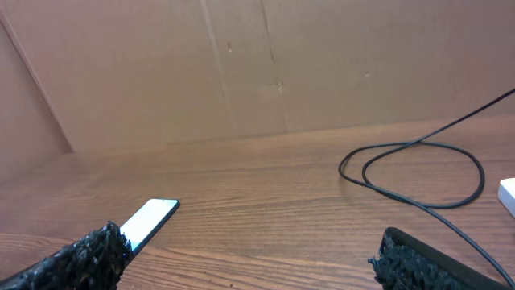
Question: Quick one: left or right to back the gripper off from the white adapter?
Answer: Left.

Question: Toward the white adapter: must the phone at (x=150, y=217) shift left or right in the frame?
Answer: Right.

Question: Is the phone closer to the camera than the white adapter? Answer closer if so, farther if not.
Answer: Farther.

